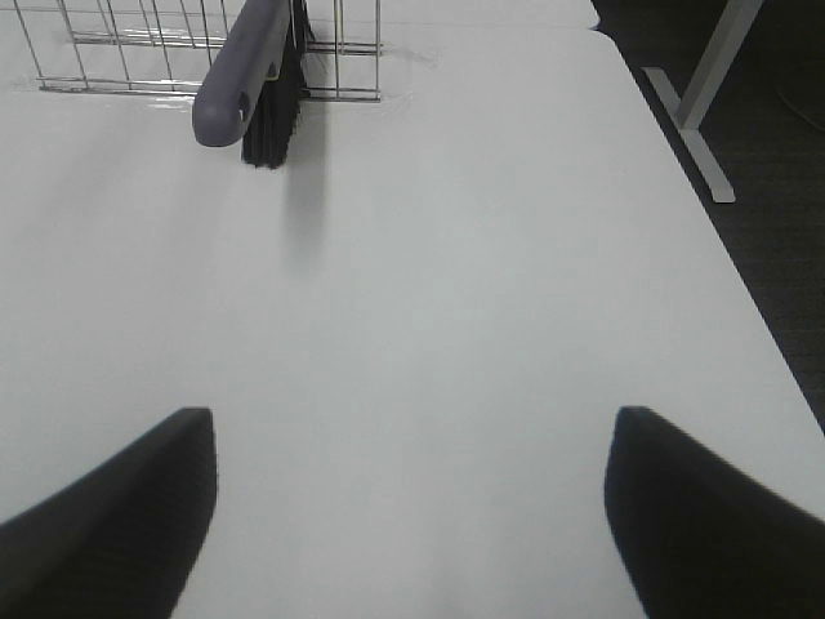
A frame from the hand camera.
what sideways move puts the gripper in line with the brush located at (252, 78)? 8.8 cm left, roughly.
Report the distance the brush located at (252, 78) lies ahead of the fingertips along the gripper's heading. Looks like 29.9 cm.
